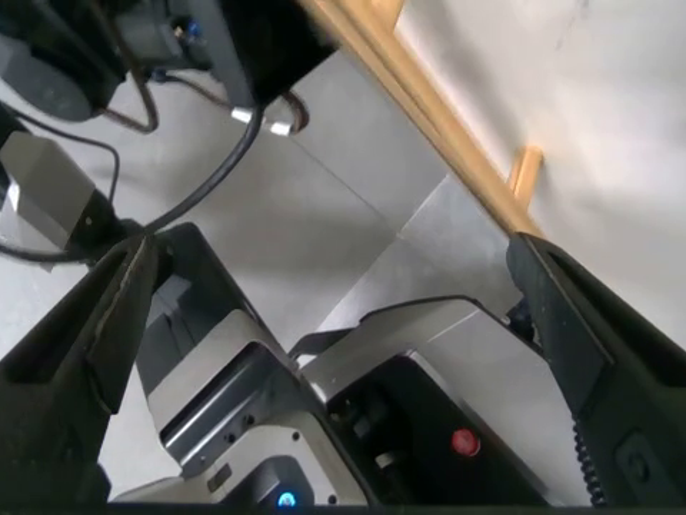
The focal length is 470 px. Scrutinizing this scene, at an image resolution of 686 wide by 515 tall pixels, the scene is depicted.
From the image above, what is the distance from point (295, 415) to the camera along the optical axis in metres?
0.563

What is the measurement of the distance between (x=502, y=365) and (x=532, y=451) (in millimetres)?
149

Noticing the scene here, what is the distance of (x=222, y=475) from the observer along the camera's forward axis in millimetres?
545

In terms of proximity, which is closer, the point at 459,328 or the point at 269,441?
the point at 269,441

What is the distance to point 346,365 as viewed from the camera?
0.794 m

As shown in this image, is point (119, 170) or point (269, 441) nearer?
point (269, 441)

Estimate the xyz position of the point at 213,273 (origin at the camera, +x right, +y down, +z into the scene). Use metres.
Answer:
(-0.208, 0.026, 0.733)

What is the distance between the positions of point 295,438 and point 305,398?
6.9cm

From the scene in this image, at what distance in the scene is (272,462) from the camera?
52.9 cm

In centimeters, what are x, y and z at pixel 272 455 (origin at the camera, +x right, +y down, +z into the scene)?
(-8.2, 22.7, 52.9)

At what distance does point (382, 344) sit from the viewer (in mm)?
784

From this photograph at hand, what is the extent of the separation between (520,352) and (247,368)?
16.93 inches

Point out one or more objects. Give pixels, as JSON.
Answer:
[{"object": "handle", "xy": [419, 99]}]

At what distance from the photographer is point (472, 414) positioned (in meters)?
0.775

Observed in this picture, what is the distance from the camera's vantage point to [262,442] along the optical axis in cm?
54.0

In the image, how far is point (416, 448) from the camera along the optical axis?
0.773m

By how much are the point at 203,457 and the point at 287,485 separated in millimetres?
123
